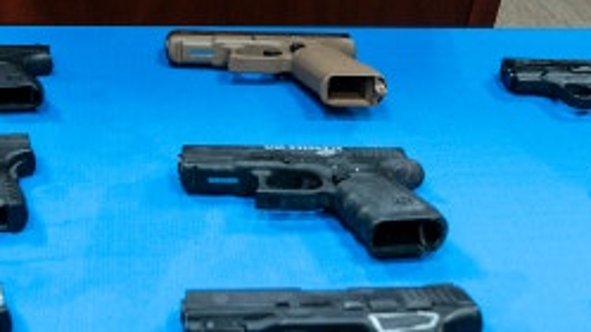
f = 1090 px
- camera range to the two-tone handgun at <286, 60>: 82 cm.
- distance camera to the point at <485, 143>: 76 cm.
- camera depth of the point at <418, 115>: 79 cm.
- farther of the point at <537, 91> and the point at <492, 224>: The point at <537, 91>.
